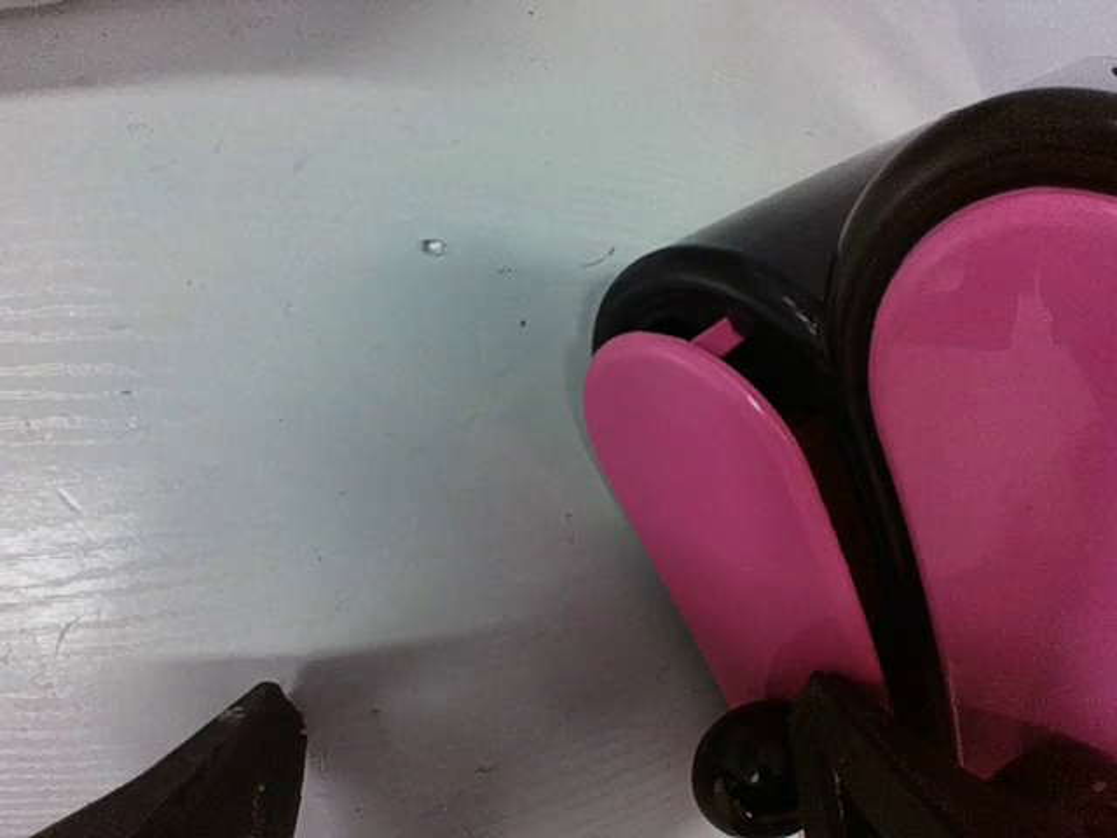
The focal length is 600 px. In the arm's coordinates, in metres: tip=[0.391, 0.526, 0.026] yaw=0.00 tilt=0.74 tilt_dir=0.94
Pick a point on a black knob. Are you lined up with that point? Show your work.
Black knob: at (742, 783)
Where the gripper would land, going straight down: (496, 684)
Offset right in the picture ≈ 0.032 m
Offset up in the picture ≈ -0.016 m
Picture right, in the arm's axes = (cos(yaw), sin(yaw)) = (cos(0.00), sin(0.00)) = (1.000, 0.000)
Picture up, in the arm's axes = (-sin(yaw), cos(yaw)) = (0.000, 1.000)
Move = offset right × picture right + offset up × picture up = 0.032 × (1.000, 0.000) + (-0.016) × (0.000, 1.000) = (0.032, -0.016) m
New position = tip + move = (0.391, 0.526) + (0.032, -0.016) = (0.423, 0.510) m
Distance to move = √(0.032² + (-0.016)²) = 0.036 m
Lined up (within 0.02 m)? 0.036 ≥ 0.02, so no
